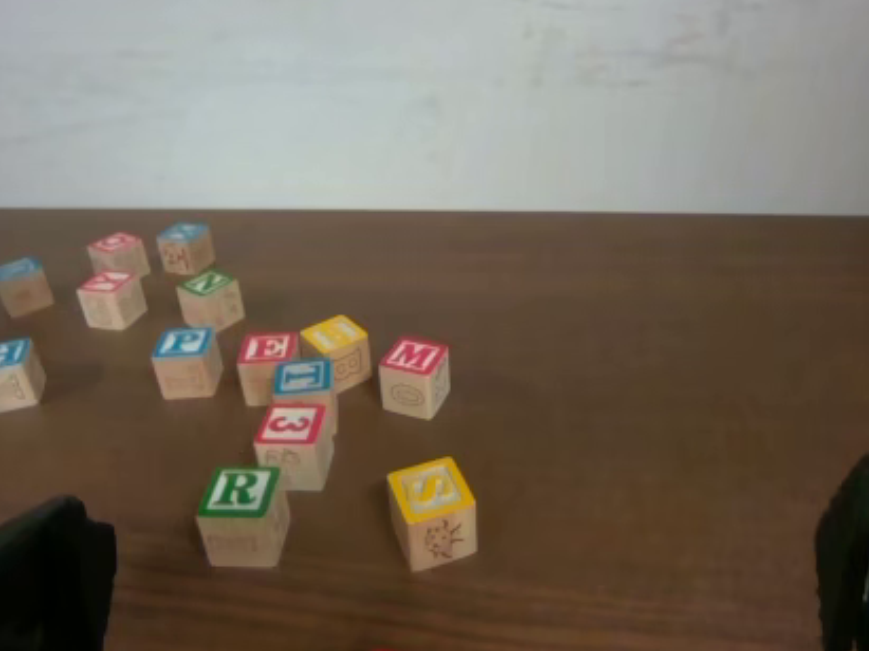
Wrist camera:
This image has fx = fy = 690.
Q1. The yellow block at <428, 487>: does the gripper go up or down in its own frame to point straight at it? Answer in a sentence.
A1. In the end effector's frame, the vertical direction toward the yellow block at <428, 487> is down.

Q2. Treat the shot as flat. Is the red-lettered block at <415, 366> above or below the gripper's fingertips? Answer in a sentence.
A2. In the shot, the red-lettered block at <415, 366> is above the gripper's fingertips.

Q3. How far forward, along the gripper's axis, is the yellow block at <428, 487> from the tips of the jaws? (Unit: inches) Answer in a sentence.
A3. The approach depth from the fingertips to the yellow block at <428, 487> is about 6.3 inches.

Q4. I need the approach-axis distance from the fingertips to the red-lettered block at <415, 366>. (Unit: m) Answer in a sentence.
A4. The forward distance from the fingertips along the gripper's pointing direction to the red-lettered block at <415, 366> is 0.250 metres.

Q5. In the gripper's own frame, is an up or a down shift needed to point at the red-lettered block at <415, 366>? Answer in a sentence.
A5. For pointing at the red-lettered block at <415, 366>, the required vertical shift in the tool frame is down.

